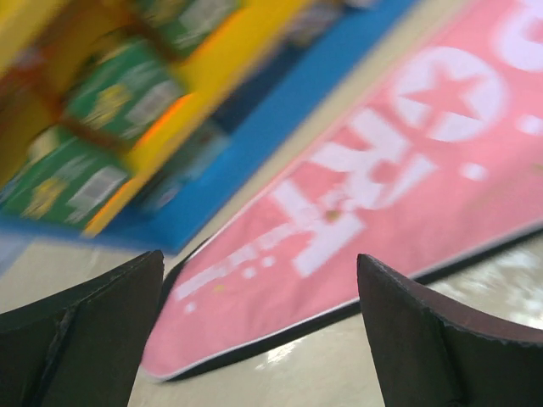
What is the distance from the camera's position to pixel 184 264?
0.394m

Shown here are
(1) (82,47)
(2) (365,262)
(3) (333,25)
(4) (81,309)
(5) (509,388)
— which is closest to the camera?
(5) (509,388)

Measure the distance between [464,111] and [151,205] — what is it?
1.181ft

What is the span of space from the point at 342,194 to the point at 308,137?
88 mm

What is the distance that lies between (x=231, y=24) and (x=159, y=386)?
1.297 ft

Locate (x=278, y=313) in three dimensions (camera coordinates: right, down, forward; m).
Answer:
(0.002, 0.112, 0.347)

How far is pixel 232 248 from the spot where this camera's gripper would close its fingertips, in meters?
0.241

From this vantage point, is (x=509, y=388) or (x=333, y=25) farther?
(x=333, y=25)

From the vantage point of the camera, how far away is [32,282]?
0.497 m

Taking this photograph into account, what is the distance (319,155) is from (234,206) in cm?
12.0

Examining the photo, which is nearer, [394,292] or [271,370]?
[394,292]

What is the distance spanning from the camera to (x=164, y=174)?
397 mm

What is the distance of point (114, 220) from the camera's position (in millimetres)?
344

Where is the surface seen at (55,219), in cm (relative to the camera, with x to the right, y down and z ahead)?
(-17.4, 1.0, 25.7)

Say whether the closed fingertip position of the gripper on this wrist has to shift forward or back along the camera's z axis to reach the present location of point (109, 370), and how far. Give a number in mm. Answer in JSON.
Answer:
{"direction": "back", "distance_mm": 48}

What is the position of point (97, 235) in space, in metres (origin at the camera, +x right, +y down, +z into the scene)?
(-0.163, 0.027, 0.299)

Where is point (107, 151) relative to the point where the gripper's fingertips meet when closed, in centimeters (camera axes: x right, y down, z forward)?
(-12.7, -6.8, 11.4)

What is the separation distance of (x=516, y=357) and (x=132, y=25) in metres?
0.289

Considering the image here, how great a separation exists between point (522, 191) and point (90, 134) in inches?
13.98

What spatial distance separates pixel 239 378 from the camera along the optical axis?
356 millimetres

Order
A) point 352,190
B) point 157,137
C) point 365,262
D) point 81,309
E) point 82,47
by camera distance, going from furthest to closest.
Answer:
point 352,190
point 157,137
point 82,47
point 365,262
point 81,309

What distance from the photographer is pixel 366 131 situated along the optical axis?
13.80 inches

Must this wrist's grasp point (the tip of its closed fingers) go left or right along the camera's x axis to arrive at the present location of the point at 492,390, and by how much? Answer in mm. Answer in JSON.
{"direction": "right", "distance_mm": 46}

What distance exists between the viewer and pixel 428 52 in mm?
342

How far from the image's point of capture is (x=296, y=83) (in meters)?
0.401

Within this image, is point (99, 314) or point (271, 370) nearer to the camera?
point (99, 314)

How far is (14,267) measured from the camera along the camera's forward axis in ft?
1.701
